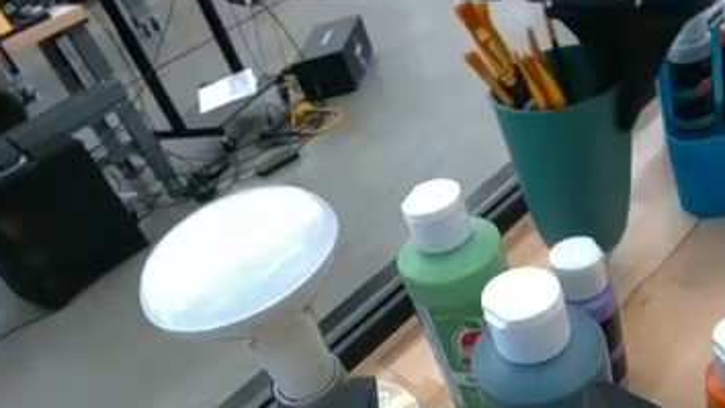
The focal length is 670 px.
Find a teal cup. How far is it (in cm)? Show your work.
Position in the image: (568, 144)
Endpoints: (516, 174), (630, 134)
Span in pixels = √((630 − 516)² + (174 − 134)²) = 121 px
True span ≈ 7.0 cm
Depth = focal length × true span / span in pixels = 670 × 7.0 / 121 = 38.8 cm
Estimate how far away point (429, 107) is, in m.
2.827
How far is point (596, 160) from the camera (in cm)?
39.0
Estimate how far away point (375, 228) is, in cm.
224.6
